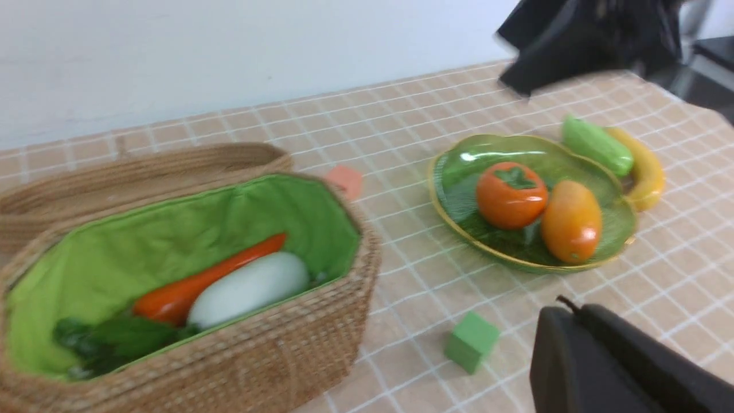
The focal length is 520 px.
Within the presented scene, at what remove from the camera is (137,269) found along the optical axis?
1.463 ft

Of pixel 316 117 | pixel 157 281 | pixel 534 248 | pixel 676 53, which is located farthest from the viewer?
pixel 316 117

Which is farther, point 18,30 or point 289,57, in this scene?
point 289,57

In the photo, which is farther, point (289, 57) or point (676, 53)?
point (289, 57)

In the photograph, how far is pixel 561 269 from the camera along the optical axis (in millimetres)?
569

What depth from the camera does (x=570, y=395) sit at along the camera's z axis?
0.09 meters

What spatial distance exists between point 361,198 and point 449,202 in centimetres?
11.5

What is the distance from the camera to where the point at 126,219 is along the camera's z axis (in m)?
0.41

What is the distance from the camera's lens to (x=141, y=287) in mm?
454

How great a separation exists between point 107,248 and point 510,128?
2.163 feet

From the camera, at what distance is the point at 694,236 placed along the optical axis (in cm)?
70.6

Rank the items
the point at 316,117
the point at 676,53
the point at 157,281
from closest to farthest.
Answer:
the point at 676,53 < the point at 157,281 < the point at 316,117

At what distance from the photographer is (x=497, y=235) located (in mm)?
631

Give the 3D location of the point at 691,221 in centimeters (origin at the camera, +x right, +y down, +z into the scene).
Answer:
(45.1, 1.2, 73.1)

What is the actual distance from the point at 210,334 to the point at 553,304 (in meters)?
0.39

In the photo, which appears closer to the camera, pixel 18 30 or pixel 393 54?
pixel 18 30

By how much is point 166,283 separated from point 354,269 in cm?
18.9

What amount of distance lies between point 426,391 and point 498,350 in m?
0.09

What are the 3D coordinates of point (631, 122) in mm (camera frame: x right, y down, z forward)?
(472, -164, 943)

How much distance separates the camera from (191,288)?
1.485 feet

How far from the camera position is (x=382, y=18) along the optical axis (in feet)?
2.77

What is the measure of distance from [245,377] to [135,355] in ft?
0.32

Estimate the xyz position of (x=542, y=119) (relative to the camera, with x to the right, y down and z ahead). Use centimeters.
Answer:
(29.9, -16.3, 90.7)
